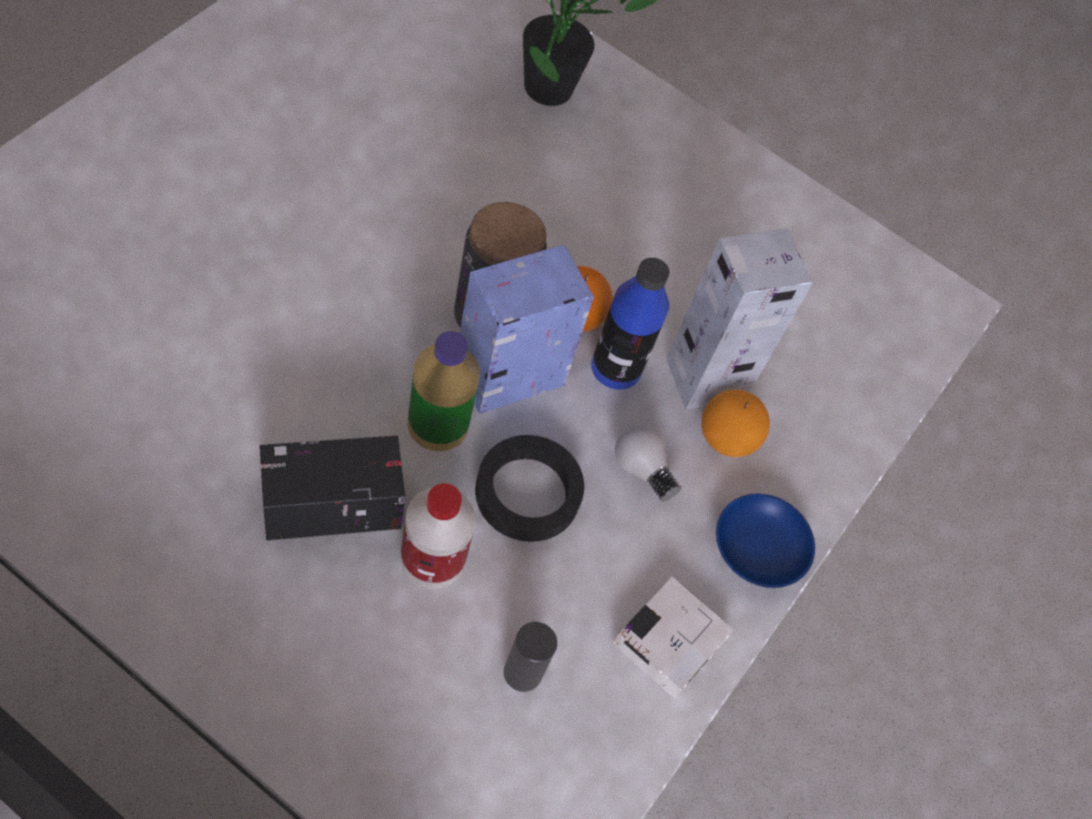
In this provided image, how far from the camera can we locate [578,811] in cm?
110.6

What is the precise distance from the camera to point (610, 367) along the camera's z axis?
130.2 cm

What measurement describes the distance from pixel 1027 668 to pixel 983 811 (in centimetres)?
28.6

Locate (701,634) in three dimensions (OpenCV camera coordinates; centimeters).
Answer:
(14.6, 21.2, 117.9)

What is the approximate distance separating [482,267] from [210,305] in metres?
0.300

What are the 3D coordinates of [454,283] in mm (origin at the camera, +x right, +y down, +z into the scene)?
(-100, -137, 1368)

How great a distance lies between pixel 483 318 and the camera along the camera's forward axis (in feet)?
3.882

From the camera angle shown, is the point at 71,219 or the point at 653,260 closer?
the point at 653,260

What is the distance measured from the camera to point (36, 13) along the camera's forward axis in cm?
264.5

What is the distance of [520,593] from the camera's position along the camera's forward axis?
1.200 meters

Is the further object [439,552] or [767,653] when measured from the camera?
[767,653]

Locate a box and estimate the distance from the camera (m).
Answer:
[672, 636], 1.174 m

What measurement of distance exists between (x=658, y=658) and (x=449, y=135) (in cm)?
67.0

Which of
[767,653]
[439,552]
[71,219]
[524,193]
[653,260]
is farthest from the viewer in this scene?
[767,653]

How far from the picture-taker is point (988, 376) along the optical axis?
8.396ft

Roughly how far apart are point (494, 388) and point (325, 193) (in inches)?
12.93

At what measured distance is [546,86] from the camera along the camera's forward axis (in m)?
1.486

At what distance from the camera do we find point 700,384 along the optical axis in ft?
4.226
